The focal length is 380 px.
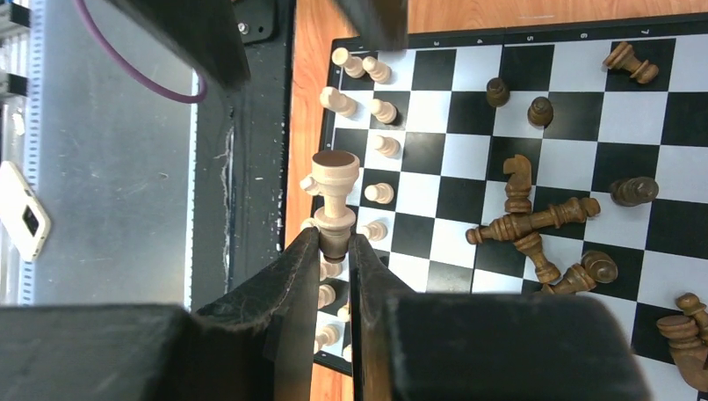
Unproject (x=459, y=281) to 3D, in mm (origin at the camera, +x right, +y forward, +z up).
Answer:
(77, 275, -59)

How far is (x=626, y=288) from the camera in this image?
23.0 centimetres

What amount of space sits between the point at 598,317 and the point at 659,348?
0.847 ft

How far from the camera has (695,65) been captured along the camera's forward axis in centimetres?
21.7

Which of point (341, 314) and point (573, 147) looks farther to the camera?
point (341, 314)

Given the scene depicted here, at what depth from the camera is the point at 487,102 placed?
0.878ft

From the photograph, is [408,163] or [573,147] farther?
[408,163]

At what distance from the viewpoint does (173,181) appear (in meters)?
0.432

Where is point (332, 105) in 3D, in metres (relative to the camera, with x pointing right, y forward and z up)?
(-0.017, 0.288, 0.072)

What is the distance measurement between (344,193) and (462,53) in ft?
0.656

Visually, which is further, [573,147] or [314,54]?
[314,54]

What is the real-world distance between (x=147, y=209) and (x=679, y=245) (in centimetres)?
49.7

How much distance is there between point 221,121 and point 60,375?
398 millimetres

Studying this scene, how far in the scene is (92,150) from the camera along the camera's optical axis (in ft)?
1.661

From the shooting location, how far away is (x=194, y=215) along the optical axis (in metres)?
0.415

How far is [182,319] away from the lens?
0.037 meters

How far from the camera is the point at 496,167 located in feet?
0.867
